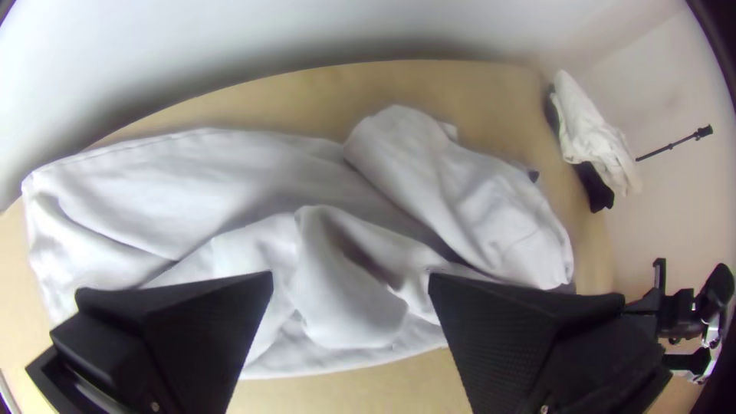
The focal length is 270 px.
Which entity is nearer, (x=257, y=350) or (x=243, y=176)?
(x=257, y=350)

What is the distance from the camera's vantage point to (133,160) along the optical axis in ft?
0.551

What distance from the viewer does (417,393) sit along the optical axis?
0.202 meters

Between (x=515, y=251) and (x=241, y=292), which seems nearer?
(x=241, y=292)

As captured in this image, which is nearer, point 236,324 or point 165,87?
point 236,324

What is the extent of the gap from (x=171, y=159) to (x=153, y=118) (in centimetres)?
5.0

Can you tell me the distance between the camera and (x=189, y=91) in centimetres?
29.0

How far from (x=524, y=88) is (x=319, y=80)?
1.360ft

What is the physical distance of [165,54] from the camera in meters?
0.212

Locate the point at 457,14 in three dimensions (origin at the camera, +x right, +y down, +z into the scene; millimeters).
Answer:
(193, -353, 347)

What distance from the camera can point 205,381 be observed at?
2.16 inches

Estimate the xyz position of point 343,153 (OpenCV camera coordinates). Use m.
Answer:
(-0.005, -0.050, 0.222)

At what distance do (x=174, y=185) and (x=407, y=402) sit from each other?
28.0 cm

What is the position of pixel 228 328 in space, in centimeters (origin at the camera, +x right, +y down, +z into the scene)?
(-3.8, 3.6, 7.0)

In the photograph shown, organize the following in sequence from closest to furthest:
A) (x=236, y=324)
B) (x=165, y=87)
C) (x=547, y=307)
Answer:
(x=547, y=307) → (x=236, y=324) → (x=165, y=87)

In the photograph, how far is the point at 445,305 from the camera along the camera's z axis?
0.303 feet

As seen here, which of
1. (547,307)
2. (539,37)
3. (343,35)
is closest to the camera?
(547,307)

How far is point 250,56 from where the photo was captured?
0.964 ft

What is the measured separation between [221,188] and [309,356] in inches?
5.85

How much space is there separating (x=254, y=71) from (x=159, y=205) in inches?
9.78

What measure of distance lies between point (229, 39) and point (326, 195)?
0.240 meters

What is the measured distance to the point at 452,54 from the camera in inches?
18.34

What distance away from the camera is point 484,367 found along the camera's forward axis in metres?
0.063
